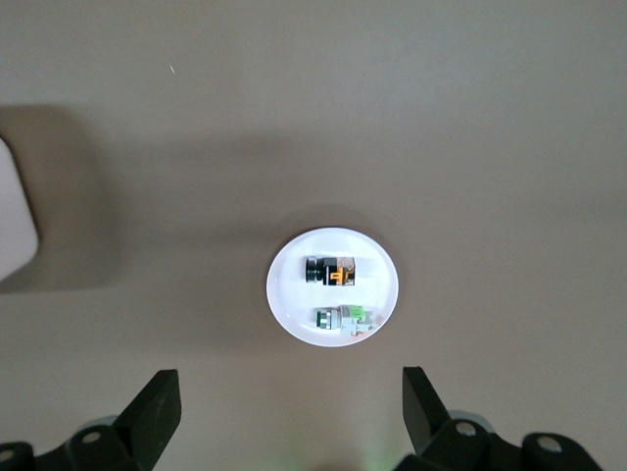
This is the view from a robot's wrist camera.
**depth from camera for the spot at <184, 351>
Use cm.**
59.0 cm

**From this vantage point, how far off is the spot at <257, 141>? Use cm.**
48.4 cm

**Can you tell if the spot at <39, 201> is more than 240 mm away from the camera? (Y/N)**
Y

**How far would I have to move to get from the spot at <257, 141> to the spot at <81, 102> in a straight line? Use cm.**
22.4 cm

